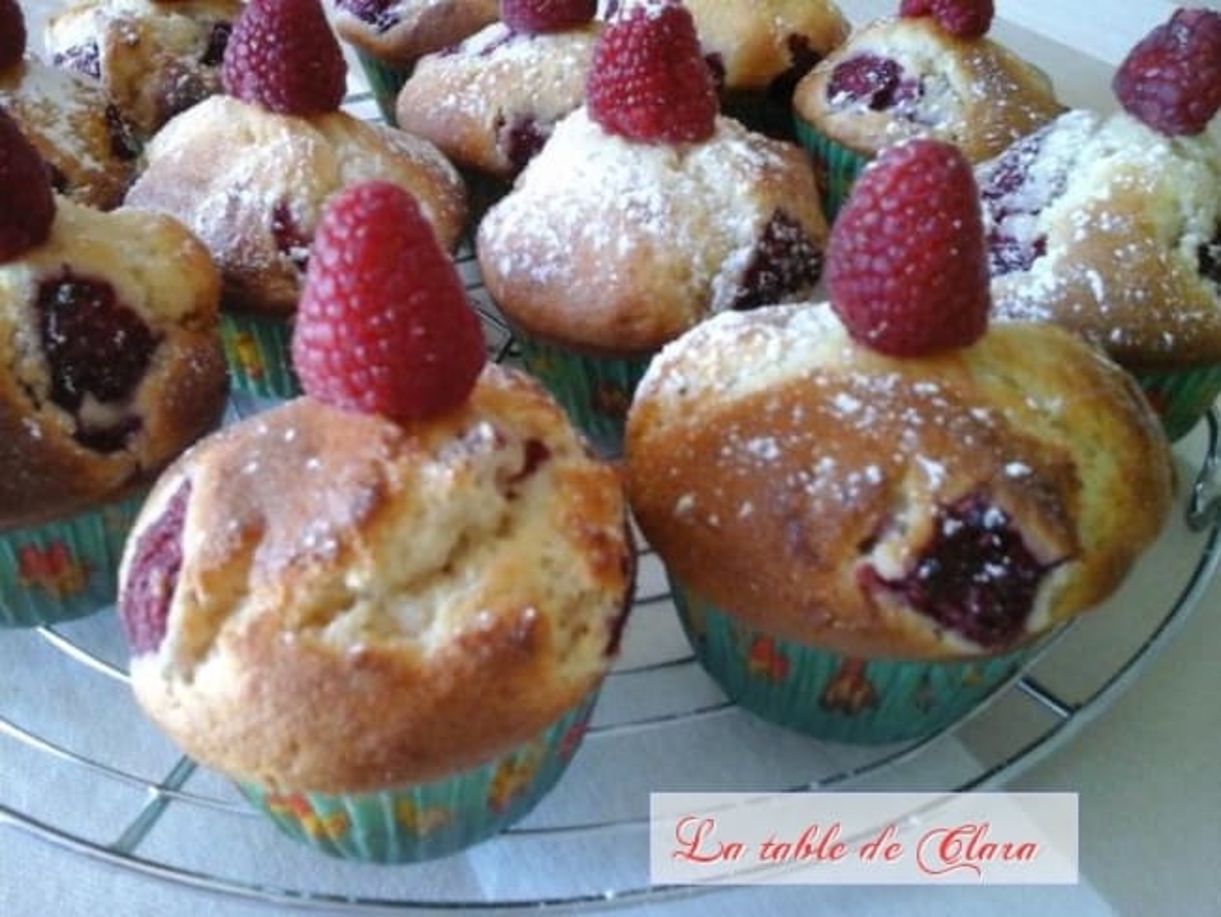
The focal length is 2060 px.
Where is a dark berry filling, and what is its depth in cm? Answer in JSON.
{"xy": [972, 574], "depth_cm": 27.3}
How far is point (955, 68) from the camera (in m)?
0.382
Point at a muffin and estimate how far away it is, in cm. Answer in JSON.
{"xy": [380, 574], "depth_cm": 25.7}
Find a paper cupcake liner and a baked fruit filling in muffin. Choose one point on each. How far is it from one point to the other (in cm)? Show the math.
Paper cupcake liner: pixel (836, 681), depth ≈ 29.0 cm
Baked fruit filling in muffin: pixel (92, 356), depth ≈ 30.3 cm
Gap across the image ≈ 11.8 cm
Depth gap = 30.3 - 29.0 = 1.3 cm
Total distance = sqrt(gap across the image^2 + depth gap^2) = sqrt(11.8^2 + 1.3^2) = 11.9 cm
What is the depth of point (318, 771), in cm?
25.5
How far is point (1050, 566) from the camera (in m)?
0.274
